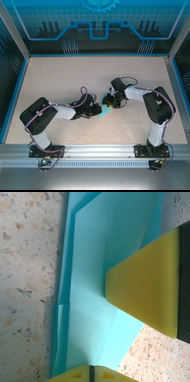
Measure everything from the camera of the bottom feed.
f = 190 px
To line the gripper up with the paper at 95,286, it should move 0.0 in to the right and 1.4 in up.
Seen from the camera, the paper at 95,286 lies at a depth of 3.9 in.
